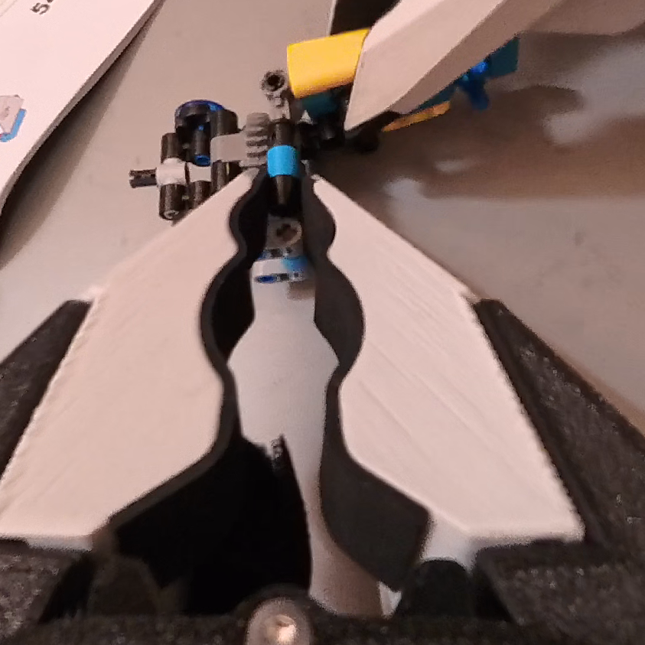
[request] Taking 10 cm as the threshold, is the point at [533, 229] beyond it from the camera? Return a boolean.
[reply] True
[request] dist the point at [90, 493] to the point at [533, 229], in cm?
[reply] Somewhere around 13.4 cm.
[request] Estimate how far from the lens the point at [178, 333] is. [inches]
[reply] Close to 3.5 in.
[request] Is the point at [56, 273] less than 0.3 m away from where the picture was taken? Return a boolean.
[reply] True
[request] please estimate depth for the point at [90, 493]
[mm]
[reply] I'd say 69 mm.
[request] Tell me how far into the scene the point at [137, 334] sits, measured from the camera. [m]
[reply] Its depth is about 0.088 m.
